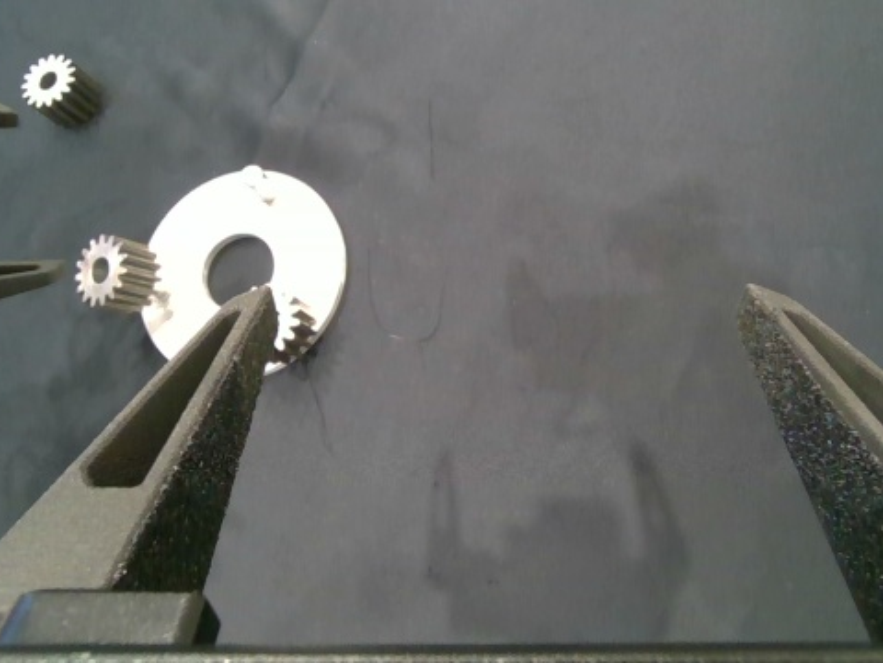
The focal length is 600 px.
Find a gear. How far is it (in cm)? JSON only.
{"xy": [118, 266], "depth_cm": 35.4}
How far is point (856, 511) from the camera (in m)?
0.09
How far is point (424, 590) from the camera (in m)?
0.32
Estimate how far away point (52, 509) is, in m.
0.07
